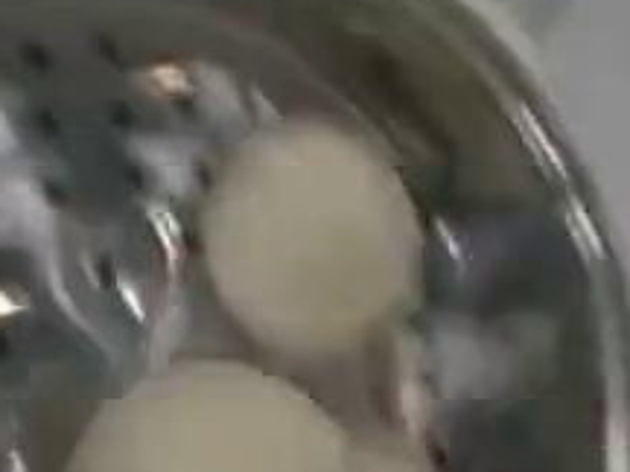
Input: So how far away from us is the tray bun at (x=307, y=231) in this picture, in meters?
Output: 0.30 m.
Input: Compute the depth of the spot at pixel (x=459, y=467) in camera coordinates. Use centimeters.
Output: 35 cm.
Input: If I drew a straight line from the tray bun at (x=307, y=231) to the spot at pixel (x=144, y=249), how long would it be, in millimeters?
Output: 56 mm.
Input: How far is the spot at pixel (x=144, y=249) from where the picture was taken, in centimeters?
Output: 31 cm.
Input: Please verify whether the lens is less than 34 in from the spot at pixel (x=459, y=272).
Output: Yes.
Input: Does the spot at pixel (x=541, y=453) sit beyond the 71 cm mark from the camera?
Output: No.
